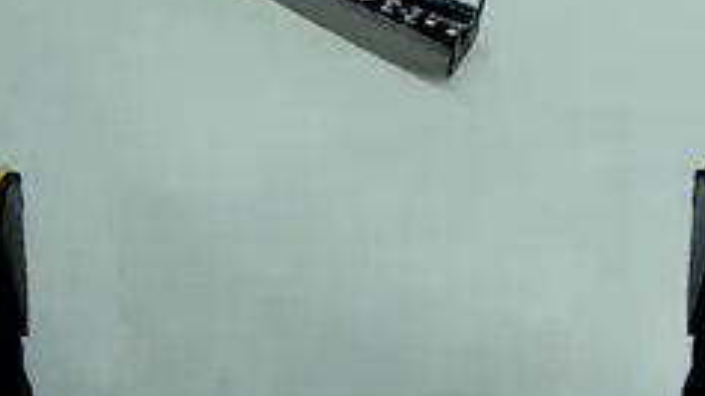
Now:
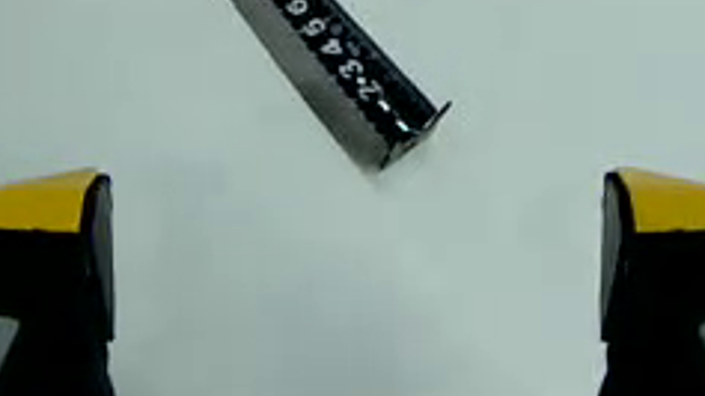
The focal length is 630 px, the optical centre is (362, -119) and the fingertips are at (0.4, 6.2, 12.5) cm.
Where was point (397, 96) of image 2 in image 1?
[438, 10]
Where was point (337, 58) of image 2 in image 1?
[376, 1]
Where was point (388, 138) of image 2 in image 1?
[447, 45]
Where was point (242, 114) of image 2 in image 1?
[301, 84]
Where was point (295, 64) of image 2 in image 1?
[342, 21]
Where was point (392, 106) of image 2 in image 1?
[438, 19]
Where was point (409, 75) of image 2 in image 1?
out of view
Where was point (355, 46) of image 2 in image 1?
out of view
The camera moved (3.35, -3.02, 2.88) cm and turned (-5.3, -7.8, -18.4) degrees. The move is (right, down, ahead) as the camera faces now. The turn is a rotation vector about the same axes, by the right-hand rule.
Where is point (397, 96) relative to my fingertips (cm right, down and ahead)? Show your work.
Match in image 1: (438, 10)
Lens distortion: small
Corrected for the turn = (438, 10) rotated by (5.3, 7.8, 18.4) degrees = (487, -16)
Shift in y = -16 - 96 = -112 px
Pixels from centre = -16 - (-119) = 103 px
Depth = (focal length · move down - pixels from centre · move ahead) / shift = (630 · (-3.02) - 103 · 2.88) / (-112) = (-1902.6 - 296.64) / (-112) = -2199.24 / (-112) = 19.6 cm
Right of the camera ≈ 1.1 cm
Down from the camera ≈ 7.0 cm
Offset = (right, down, depth) - fingertips = (1.1, 7.0, 19.6) - (0.4, 6.2, 12.5) = (0.7, 0.8, 7.1) cm
Between the fingers? no
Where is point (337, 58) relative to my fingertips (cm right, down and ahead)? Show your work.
Match in image 1: (376, 1)
Lens distortion: small
Corrected for the turn = (376, 1) rotated by (5.3, 7.8, 18.4) degrees = (431, -45)
Shift in y = -45 - 58 = -103 px
Pixels from centre = -45 - (-119) = 74 px
Depth = (focal length · move down - pixels from centre · move ahead) / shift = (630 · (-3.02) - 74 · 2.88) / (-103) = (-1902.6 - 213.12) / (-103) = -2115.72 / (-103) = 20.5 cm
Right of the camera = (x - centre x) · depth / focal length = (337 - 362) · 20.5 / 630 = -0.8 cm
Down from the camera = (y - centre y) · depth / focal length = (58 - (-119)) · 20.5 / 630 = 5.8 cm
Offset = (right, down, depth) - fingertips = (-0.8, 5.8, 20.5) - (0.4, 6.2, 12.5) = (-1.2, -0.4, 8.0) cm
Between the fingers? no
